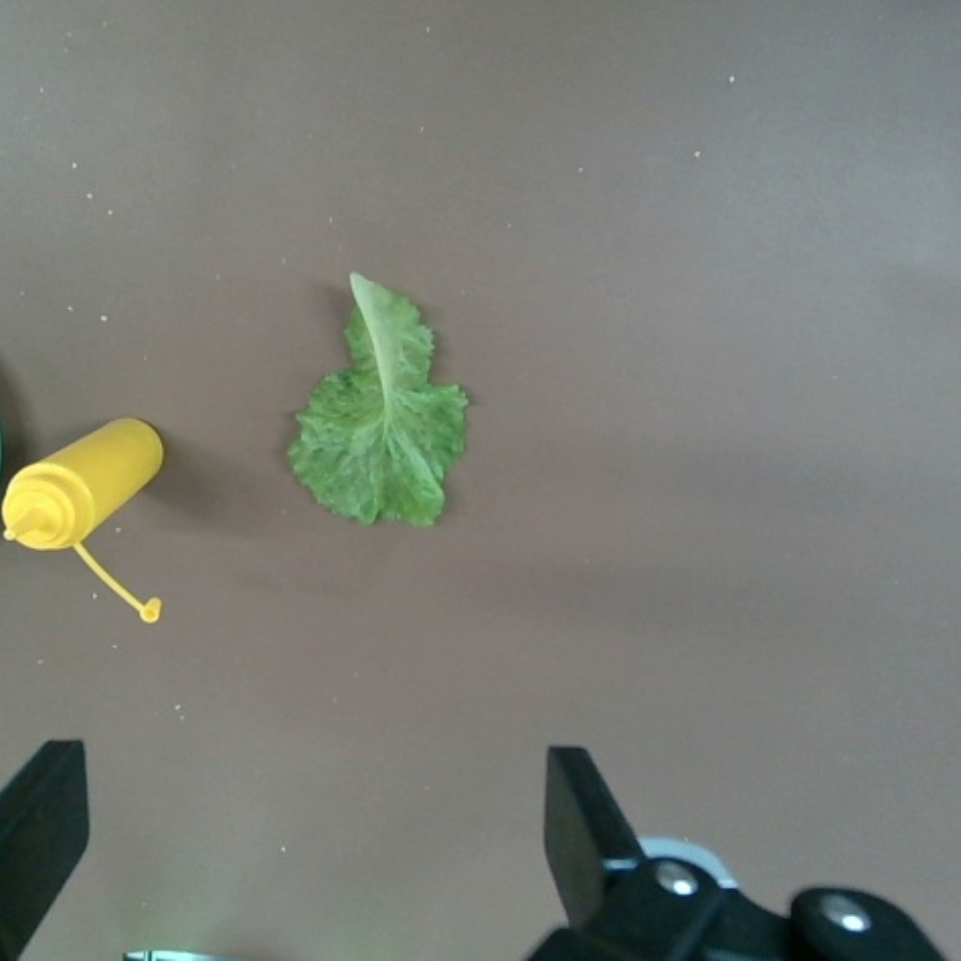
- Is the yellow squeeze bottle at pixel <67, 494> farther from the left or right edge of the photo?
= right
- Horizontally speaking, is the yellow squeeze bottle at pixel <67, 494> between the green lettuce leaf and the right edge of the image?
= no
